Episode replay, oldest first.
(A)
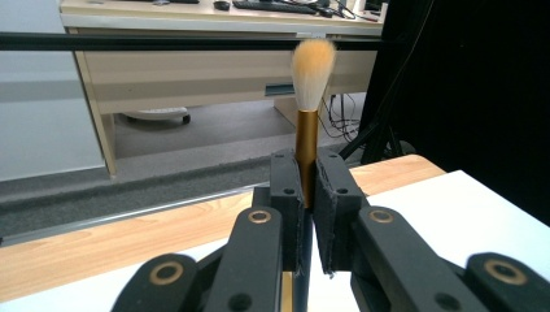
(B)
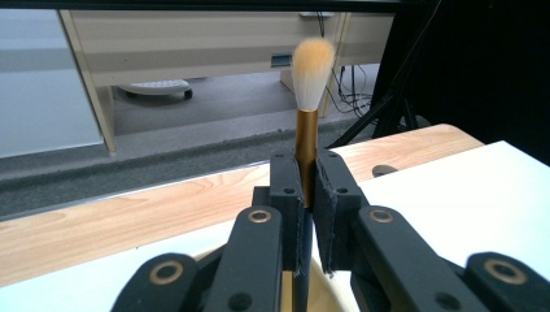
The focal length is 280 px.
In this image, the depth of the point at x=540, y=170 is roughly 43 cm.
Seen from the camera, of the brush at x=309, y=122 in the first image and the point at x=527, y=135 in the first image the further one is the point at x=527, y=135 in the first image.
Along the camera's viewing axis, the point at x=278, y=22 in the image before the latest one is 121 cm out.
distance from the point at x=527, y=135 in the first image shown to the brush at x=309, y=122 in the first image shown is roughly 134 cm
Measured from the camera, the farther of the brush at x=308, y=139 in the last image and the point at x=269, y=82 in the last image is the point at x=269, y=82 in the last image.
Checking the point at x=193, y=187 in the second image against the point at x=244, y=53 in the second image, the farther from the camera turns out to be the point at x=244, y=53 in the second image.
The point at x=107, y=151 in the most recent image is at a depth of 127 cm.
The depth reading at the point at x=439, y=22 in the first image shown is 126 cm.
